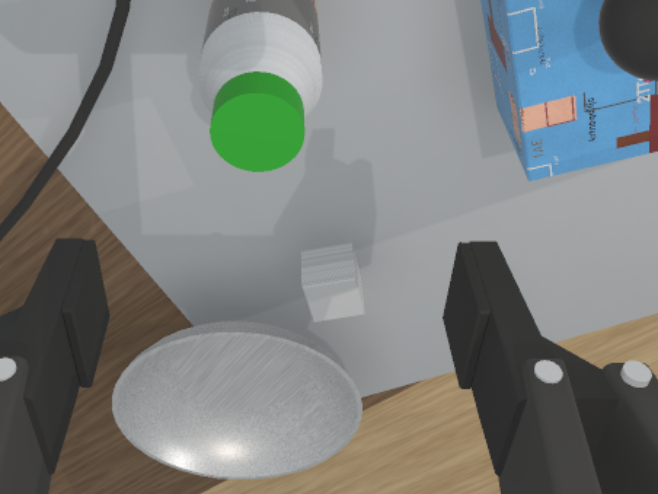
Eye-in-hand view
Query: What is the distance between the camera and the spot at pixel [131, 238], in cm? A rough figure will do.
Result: Approx. 39cm.
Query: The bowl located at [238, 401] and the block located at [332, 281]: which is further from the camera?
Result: The bowl.
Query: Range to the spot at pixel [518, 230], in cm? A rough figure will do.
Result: Approx. 40cm.
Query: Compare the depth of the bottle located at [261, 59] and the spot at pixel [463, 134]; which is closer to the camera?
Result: The bottle located at [261, 59].
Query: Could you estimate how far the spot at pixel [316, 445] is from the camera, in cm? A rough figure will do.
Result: Approx. 49cm.
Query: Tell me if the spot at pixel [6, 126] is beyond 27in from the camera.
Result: No.
